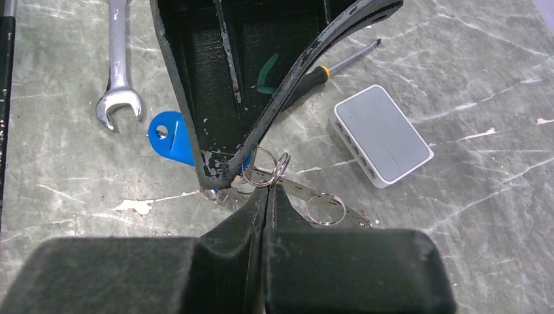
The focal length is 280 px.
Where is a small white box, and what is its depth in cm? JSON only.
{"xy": [389, 148], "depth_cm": 30.1}
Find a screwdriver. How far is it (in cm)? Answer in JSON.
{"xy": [316, 78], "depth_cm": 32.6}
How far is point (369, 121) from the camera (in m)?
0.31
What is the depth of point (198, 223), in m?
0.28
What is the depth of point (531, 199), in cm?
32.1
